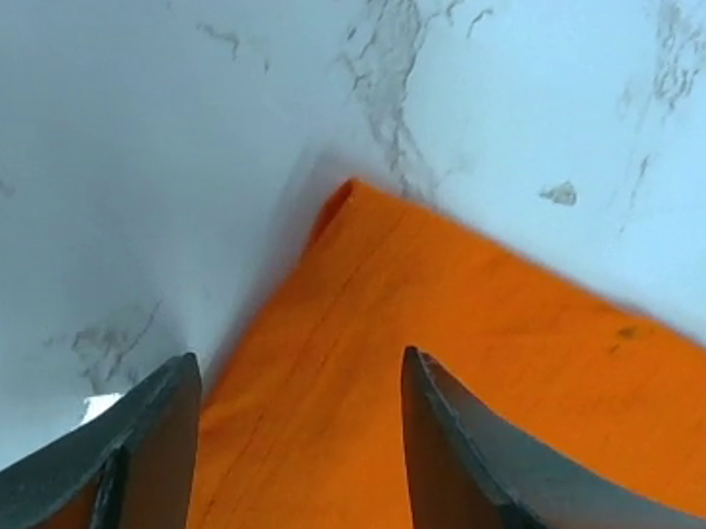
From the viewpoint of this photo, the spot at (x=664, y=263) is 21.6 centimetres away.
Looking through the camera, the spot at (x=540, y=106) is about 17.2 centimetres away.
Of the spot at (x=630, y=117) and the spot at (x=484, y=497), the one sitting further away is the spot at (x=630, y=117).
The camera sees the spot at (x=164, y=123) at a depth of 13.1 centimetres.
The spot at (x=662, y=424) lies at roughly 24.4 centimetres from the camera.
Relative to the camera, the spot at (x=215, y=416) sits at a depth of 16.0 centimetres.
